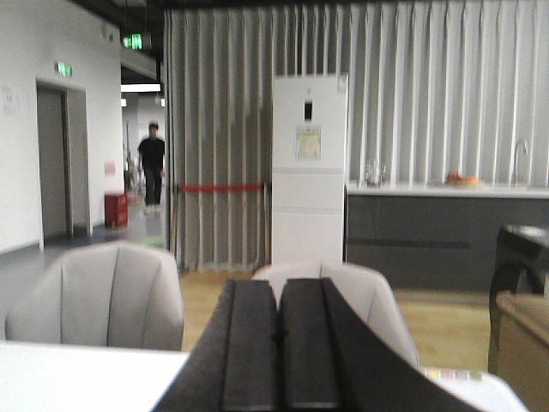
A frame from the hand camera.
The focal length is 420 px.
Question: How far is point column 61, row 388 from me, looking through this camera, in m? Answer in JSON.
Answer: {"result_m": 0.81}

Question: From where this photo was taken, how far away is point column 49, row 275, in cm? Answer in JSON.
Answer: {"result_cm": 124}

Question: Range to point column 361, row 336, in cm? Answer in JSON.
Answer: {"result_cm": 9}

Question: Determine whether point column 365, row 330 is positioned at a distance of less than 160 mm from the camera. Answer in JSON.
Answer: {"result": true}

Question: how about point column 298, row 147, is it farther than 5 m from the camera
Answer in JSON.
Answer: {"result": false}

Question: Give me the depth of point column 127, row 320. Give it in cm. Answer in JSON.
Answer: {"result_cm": 125}

